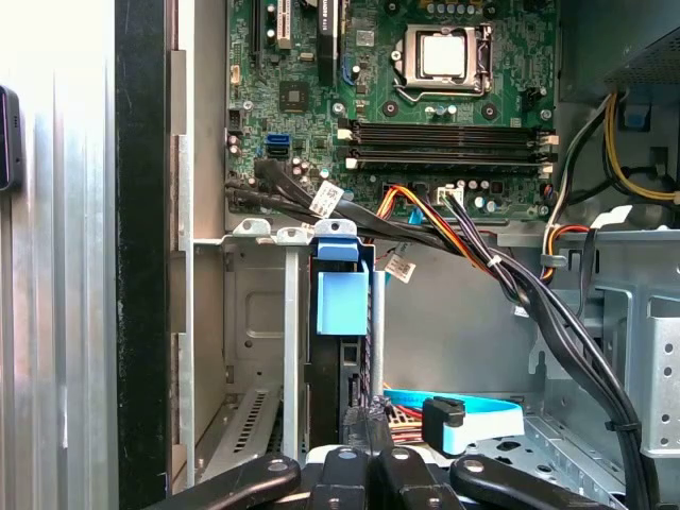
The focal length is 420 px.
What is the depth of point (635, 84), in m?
0.29
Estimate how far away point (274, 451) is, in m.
0.23
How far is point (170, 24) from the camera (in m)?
0.15
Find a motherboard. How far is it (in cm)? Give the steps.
Location: (369, 95)
Edges: (228, 110), (553, 110)
Apparent span = 553 - 228 = 325 px
Actual span: about 23.9 cm
Distance = focal length * actual span / apparent span = 420 * 23.9 / 325 = 30.9 cm
